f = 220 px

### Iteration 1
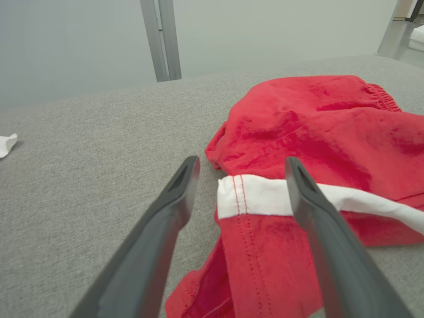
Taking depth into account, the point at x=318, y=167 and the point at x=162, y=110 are 0.211 m apart.
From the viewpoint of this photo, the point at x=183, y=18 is 0.581 m away.
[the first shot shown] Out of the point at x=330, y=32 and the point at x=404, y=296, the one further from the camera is the point at x=330, y=32.

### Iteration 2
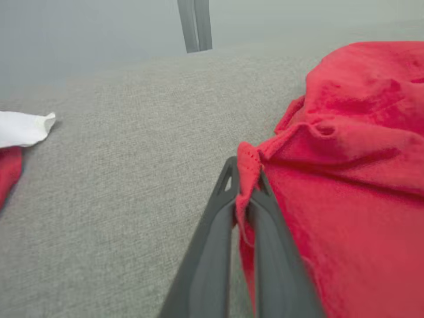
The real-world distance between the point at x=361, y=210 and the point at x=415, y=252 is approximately 0.035 m.
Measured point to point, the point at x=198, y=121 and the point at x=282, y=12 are 0.593 m apart.
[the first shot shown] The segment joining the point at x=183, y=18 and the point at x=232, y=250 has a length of 0.644 m.
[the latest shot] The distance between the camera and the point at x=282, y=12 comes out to 0.590 m.
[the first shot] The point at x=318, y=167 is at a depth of 0.158 m.
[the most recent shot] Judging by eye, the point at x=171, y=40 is 0.564 m from the camera.
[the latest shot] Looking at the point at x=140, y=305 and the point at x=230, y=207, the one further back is the point at x=140, y=305.
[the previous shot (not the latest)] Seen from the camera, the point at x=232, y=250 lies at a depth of 0.110 m.
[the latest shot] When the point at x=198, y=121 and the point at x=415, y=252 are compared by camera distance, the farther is the point at x=198, y=121.
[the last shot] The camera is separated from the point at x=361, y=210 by 0.117 m.
